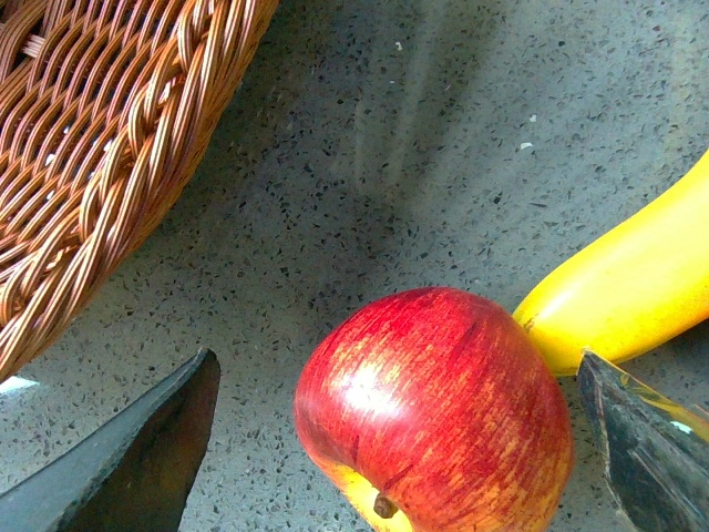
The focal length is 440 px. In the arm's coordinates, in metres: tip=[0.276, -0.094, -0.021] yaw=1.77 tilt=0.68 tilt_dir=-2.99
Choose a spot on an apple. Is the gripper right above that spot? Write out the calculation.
Apple: pixel (432, 410)
Spot straight below the gripper: (392, 364)
Gap right in the picture ≈ 0.007 m
Gap up in the picture ≈ -0.009 m
Picture right, in the arm's axes = (cos(yaw), sin(yaw)) = (cos(1.77), sin(1.77)) = (-0.198, 0.980)
Picture up, in the arm's axes = (-sin(yaw), cos(yaw)) = (-0.980, -0.198)
Move = gap right × picture right + gap up × picture up = 0.007 × (-0.198, 0.980) + (-0.009) × (-0.980, -0.198) = (0.007, 0.009) m
New position = tip + move = (0.276, -0.094) + (0.007, 0.009) = (0.283, -0.085) m
Length of the move = √(0.007² + 0.009²) = 0.011 m
Lined up (within 0.02 m)? 0.011 < 0.02, so yes
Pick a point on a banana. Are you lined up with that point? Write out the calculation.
Banana: pixel (632, 290)
Spot straight below the gripper: (392, 364)
Gap right in the picture ≈ 0.076 m
Gap up in the picture ≈ 0.021 m
Picture right, in the arm's axes = (cos(yaw), sin(yaw)) = (cos(1.77), sin(1.77)) = (-0.198, 0.980)
Picture up, in the arm's axes = (-sin(yaw), cos(yaw)) = (-0.980, -0.198)
Move = gap right × picture right + gap up × picture up = 0.076 × (-0.198, 0.980) + 0.021 × (-0.980, -0.198) = (-0.036, 0.070) m
New position = tip + move = (0.276, -0.094) + (-0.036, 0.070) = (0.240, -0.024) m
Length of the move = √((-0.036)² + 0.070²) = 0.079 m
Lined up (within 0.02 m)? 0.079 ≥ 0.02, so no
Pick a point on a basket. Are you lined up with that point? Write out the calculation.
Basket: pixel (116, 88)
Spot straight below the gripper: (392, 364)
Gap right in the picture ≈ -0.097 m
Gap up in the picture ≈ 0.098 m
Picture right, in the arm's axes = (cos(yaw), sin(yaw)) = (cos(1.77), sin(1.77)) = (-0.198, 0.980)
Picture up, in the arm's axes = (-sin(yaw), cos(yaw)) = (-0.980, -0.198)
Move = gap right × picture right + gap up × picture up = -0.097 × (-0.198, 0.980) + 0.098 × (-0.980, -0.198) = (-0.077, -0.114) m
New position = tip + move = (0.276, -0.094) + (-0.077, -0.114) = (0.199, -0.208) m
Length of the move = √((-0.077)² + (-0.114)²) = 0.138 m
Lined up (within 0.02 m)? 0.138 ≥ 0.02, so no
